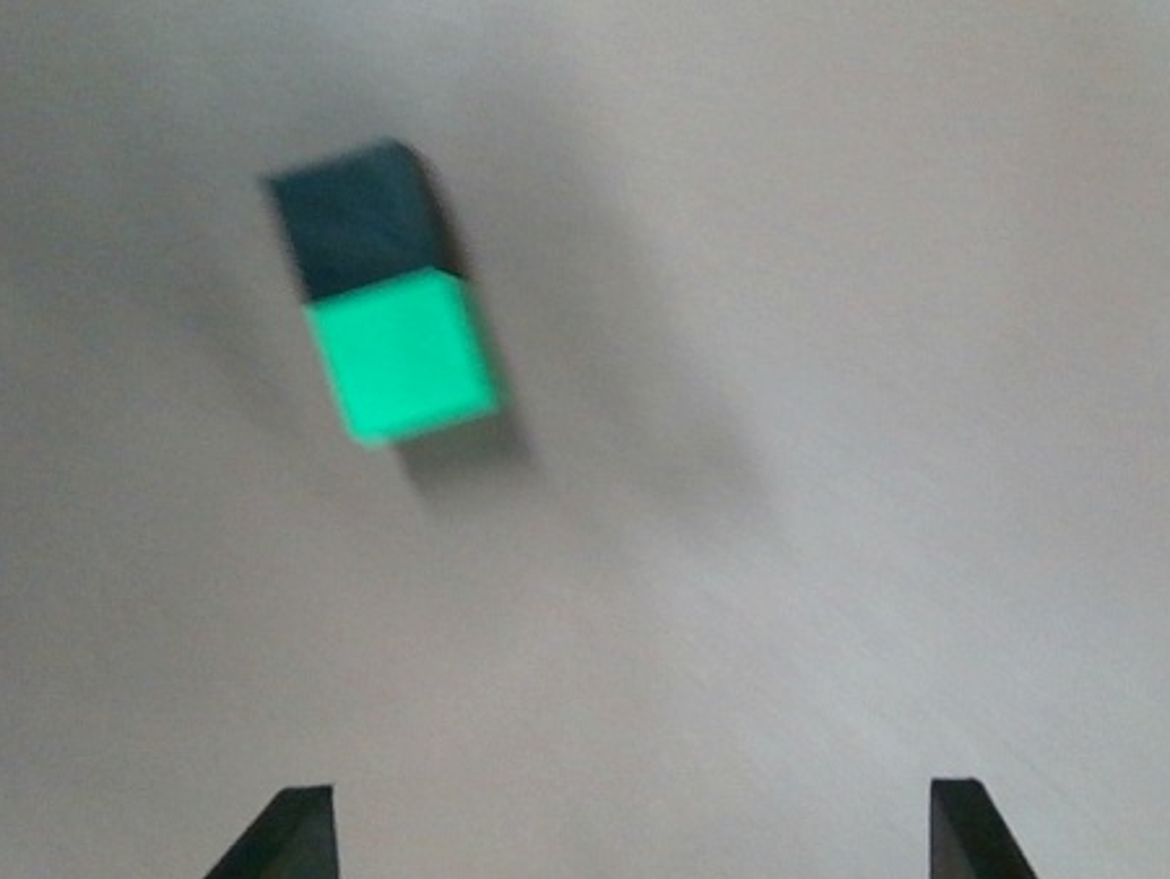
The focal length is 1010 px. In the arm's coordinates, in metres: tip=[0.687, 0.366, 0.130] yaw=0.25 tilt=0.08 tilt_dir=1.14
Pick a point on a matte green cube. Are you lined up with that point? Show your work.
Matte green cube: pixel (401, 349)
Going straight down, the gripper lands at: (637, 616)
Gap right in the image ~ -0.056 m
Gap up in the image ~ 0.077 m
Image right, in the arm's axes = (cos(yaw), sin(yaw)) = (cos(0.25), sin(0.25)) = (0.969, 0.247)
Image up, in the arm's axes = (-sin(yaw), cos(yaw)) = (-0.247, 0.969)
Move = gap right * image right + gap up * image up = -0.056 * (0.969, 0.247) + 0.077 * (-0.247, 0.969) = (-0.073, 0.061) m
Goal = tip + move = (0.687, 0.366) + (-0.073, 0.061) = (0.614, 0.427) m
Distance to move = sqrt((-0.073)**2 + 0.061**2) = 0.095 m
Lined up (within 0.02 m)? 0.095 >= 0.02, so no
